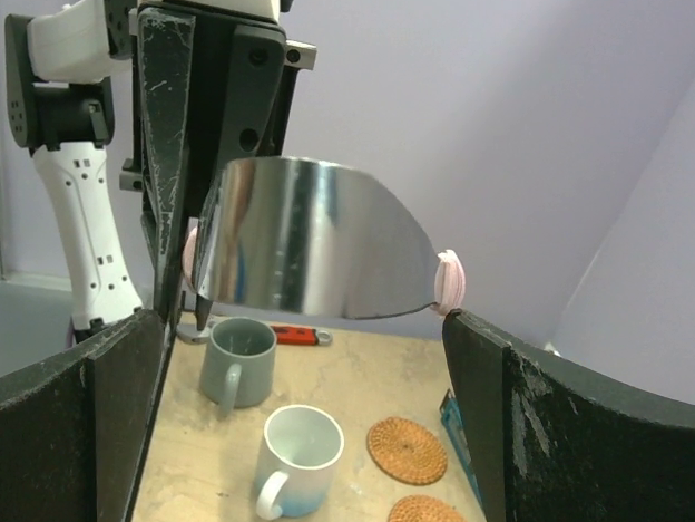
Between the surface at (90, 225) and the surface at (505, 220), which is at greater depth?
surface at (505, 220)

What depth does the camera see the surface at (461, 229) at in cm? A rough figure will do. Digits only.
87

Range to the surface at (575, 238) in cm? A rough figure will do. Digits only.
92

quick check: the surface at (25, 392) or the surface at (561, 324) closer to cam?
surface at (25, 392)

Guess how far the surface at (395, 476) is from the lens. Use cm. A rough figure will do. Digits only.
60

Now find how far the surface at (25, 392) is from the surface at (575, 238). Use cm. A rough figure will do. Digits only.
96

